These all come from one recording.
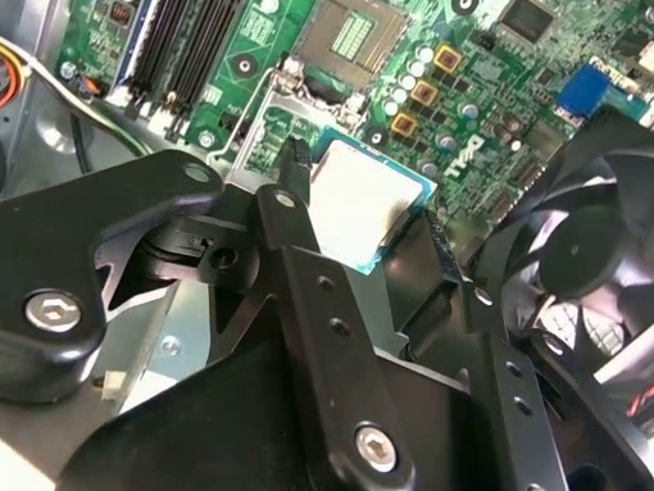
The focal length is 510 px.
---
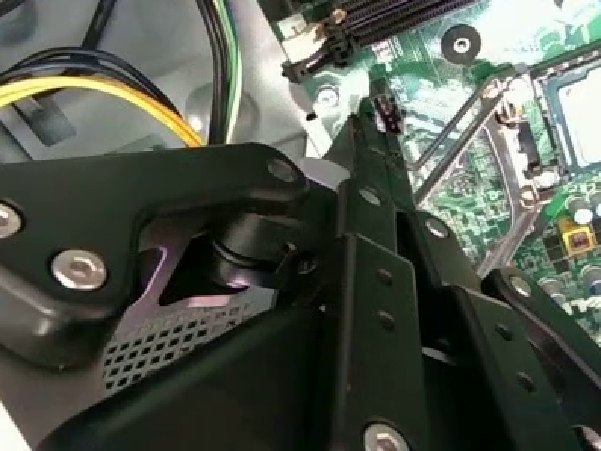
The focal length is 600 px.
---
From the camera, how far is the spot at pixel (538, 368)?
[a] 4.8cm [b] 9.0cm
b
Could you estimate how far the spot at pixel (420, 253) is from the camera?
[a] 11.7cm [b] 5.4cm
a
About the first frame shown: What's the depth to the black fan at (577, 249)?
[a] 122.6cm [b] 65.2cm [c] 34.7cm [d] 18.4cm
d
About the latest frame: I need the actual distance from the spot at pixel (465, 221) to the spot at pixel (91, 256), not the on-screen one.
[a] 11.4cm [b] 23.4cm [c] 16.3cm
c
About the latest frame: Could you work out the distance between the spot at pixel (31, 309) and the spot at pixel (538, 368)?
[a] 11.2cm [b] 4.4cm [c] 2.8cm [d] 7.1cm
d
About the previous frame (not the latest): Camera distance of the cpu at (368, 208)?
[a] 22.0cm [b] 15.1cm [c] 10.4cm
b
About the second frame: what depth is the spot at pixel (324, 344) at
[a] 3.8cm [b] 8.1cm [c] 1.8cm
b
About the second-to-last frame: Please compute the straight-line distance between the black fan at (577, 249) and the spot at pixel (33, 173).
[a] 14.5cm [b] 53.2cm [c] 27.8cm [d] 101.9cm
c
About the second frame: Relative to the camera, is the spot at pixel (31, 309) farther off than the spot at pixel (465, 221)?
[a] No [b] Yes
a
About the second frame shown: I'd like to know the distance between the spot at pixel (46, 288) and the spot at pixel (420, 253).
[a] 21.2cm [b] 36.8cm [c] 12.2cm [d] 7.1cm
d
